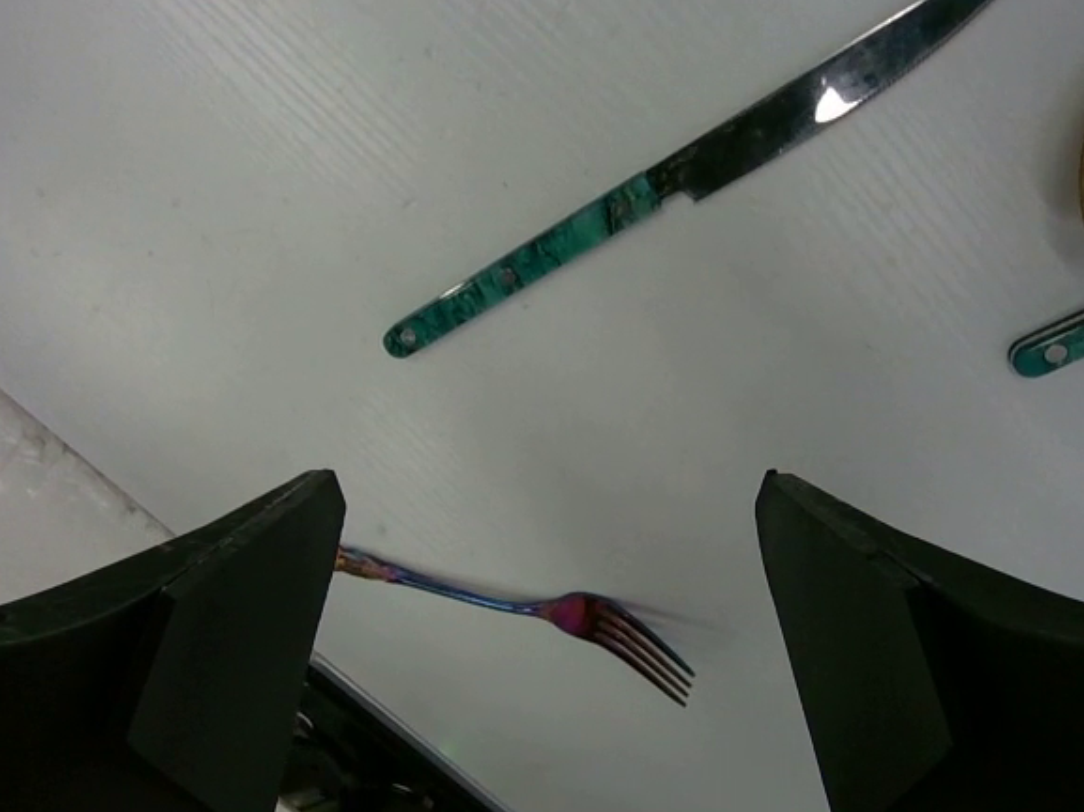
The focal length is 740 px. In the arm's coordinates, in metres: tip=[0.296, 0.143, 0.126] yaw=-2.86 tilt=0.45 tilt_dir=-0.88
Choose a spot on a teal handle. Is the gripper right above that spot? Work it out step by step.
Teal handle: at (622, 207)
Where the gripper would land: (616, 294)
Gap right in the picture ~ 0.002 m
Gap up in the picture ~ 0.032 m
Picture right, in the arm's axes = (cos(yaw), sin(yaw)) = (cos(-2.86), sin(-2.86)) = (-0.961, -0.278)
Picture up, in the arm's axes = (-sin(yaw), cos(yaw)) = (0.278, -0.961)
Move = gap right * picture right + gap up * picture up = 0.002 * (-0.961, -0.278) + 0.032 * (0.278, -0.961) = (0.007, -0.031) m
Goal = tip + move = (0.296, 0.143) + (0.007, -0.031) = (0.303, 0.112) m
Length of the move = sqrt(0.007**2 + (-0.031)**2) = 0.032 m
Lined up (within 0.02 m)? 0.032 >= 0.02, so no
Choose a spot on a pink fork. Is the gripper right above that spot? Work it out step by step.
Pink fork: at (590, 617)
Where the gripper would land: (616, 294)
Gap right in the picture ~ -0.007 m
Gap up in the picture ~ -0.148 m
Picture right, in the arm's axes = (cos(yaw), sin(yaw)) = (cos(-2.86), sin(-2.86)) = (-0.961, -0.278)
Picture up, in the arm's axes = (-sin(yaw), cos(yaw)) = (0.278, -0.961)
Move = gap right * picture right + gap up * picture up = -0.007 * (-0.961, -0.278) + (-0.148) * (0.278, -0.961) = (-0.034, 0.144) m
Goal = tip + move = (0.296, 0.143) + (-0.034, 0.144) = (0.262, 0.287) m
Length of the move = sqrt((-0.034)**2 + 0.144**2) = 0.148 m
Lined up (within 0.02 m)? 0.148 >= 0.02, so no
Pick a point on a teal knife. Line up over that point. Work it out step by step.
Teal knife: at (891, 49)
Where the gripper would land: (616, 294)
Gap right in the picture ~ 0.077 m
Gap up in the picture ~ 0.078 m
Picture right, in the arm's axes = (cos(yaw), sin(yaw)) = (cos(-2.86), sin(-2.86)) = (-0.961, -0.278)
Picture up, in the arm's axes = (-sin(yaw), cos(yaw)) = (0.278, -0.961)
Move = gap right * picture right + gap up * picture up = 0.077 * (-0.961, -0.278) + 0.078 * (0.278, -0.961) = (-0.052, -0.096) m
Goal = tip + move = (0.296, 0.143) + (-0.052, -0.096) = (0.244, 0.047) m
Length of the move = sqrt((-0.052)**2 + (-0.096)**2) = 0.109 m
Lined up before the move (within 0.02 m)? 0.109 >= 0.02, so no
